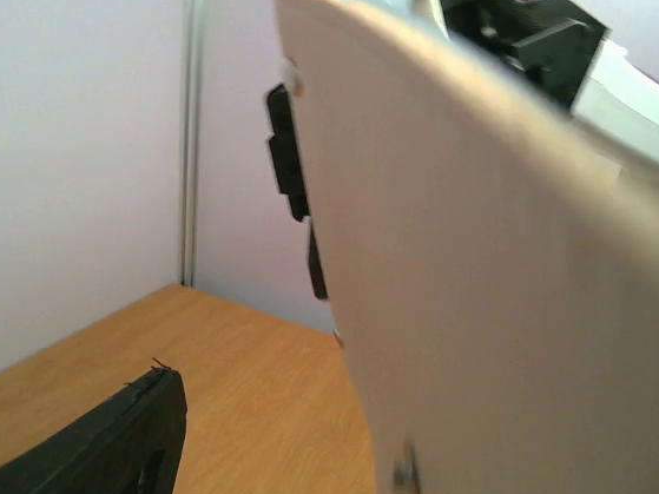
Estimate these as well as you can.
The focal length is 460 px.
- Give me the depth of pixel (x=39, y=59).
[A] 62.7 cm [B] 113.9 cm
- A
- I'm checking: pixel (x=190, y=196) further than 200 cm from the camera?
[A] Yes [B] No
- B
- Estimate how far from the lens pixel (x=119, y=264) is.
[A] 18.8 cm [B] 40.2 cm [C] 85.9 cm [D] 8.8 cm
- C
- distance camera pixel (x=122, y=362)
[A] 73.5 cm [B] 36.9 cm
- A
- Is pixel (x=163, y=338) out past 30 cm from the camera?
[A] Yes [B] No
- A
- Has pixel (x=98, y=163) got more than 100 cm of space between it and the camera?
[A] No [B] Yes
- A
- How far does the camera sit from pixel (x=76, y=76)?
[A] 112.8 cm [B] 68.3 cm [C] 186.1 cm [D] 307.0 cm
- B
